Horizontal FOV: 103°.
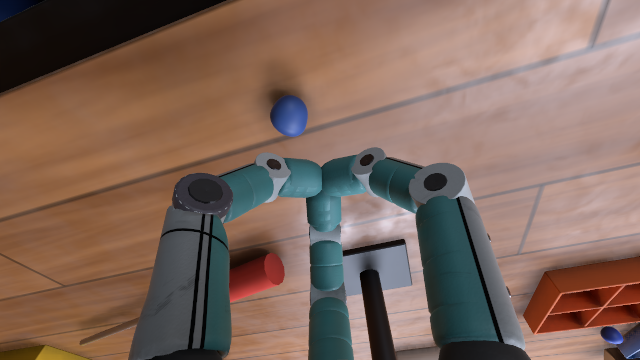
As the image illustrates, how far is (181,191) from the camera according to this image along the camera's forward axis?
2.61 inches

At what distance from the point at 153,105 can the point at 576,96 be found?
0.298 metres

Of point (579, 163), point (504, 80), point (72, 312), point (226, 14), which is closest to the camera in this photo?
point (226, 14)

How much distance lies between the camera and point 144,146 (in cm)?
20.2

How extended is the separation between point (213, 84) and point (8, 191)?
0.226m

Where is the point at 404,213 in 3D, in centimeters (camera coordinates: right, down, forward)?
(8.5, 3.4, 26.0)

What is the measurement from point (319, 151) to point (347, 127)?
3.0 centimetres

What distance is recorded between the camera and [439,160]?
21.7 centimetres

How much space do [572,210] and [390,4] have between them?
27.9cm

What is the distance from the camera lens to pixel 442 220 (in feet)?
0.201

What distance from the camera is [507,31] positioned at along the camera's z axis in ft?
0.507

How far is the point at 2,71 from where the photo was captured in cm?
22.0

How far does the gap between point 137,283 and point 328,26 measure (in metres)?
0.382

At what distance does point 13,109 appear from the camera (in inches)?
7.07

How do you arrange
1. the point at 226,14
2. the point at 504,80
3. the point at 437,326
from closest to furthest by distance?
1. the point at 437,326
2. the point at 226,14
3. the point at 504,80

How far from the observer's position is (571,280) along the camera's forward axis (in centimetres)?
32.4

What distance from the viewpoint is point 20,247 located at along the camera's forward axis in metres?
0.282

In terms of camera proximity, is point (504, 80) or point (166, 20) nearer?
point (504, 80)

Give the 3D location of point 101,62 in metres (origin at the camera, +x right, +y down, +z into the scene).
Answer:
(-0.136, -0.073, 0.161)

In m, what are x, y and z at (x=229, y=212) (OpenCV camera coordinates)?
(-0.026, 0.009, 0.075)

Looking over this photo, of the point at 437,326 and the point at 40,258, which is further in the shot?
the point at 40,258

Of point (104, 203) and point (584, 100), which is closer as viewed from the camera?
point (584, 100)

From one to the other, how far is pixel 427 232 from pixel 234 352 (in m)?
0.610
